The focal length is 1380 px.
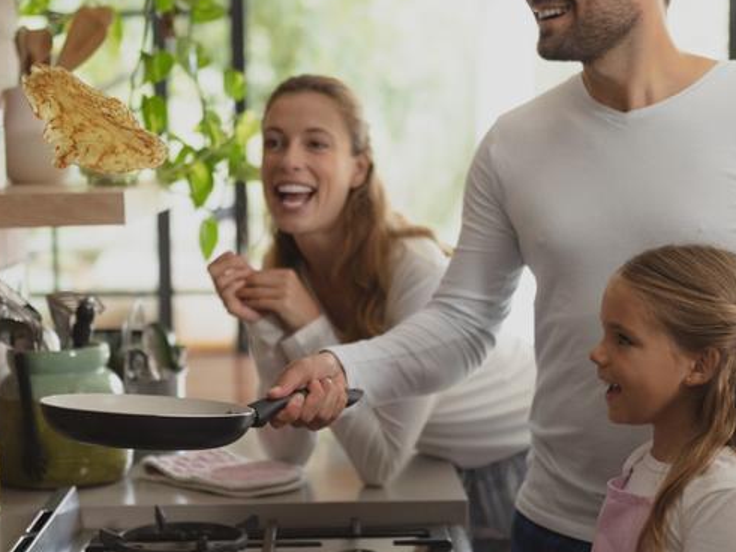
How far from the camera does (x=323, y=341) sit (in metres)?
2.24

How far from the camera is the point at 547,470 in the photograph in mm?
1866

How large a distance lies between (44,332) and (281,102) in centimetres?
59

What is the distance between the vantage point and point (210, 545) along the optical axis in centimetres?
184

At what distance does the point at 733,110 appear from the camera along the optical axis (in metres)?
1.72

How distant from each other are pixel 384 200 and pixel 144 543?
0.81 m

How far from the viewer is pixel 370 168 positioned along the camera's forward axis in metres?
2.48

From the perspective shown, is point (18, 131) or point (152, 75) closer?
point (18, 131)

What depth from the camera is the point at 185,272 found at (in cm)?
950

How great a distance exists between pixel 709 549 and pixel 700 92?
1.92ft

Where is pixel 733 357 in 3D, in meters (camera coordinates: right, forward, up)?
(0.41, 1.58, -0.09)

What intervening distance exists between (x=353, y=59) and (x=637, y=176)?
11.6m

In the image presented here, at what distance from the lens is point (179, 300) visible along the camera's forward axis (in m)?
8.79

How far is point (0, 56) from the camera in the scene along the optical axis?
251 centimetres

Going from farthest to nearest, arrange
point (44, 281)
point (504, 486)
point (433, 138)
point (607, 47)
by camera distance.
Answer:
point (433, 138), point (44, 281), point (504, 486), point (607, 47)

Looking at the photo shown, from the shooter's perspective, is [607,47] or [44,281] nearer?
[607,47]

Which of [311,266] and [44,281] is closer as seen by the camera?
[311,266]

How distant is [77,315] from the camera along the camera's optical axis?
217cm

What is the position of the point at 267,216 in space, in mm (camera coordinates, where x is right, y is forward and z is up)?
(-193, 2647, 114)

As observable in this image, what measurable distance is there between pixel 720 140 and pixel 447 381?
21.9 inches

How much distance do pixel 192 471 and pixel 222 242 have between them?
17.4 feet

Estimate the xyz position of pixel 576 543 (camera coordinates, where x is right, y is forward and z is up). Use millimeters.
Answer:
(272, 1815, -349)

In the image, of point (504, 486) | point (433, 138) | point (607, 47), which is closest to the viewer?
point (607, 47)
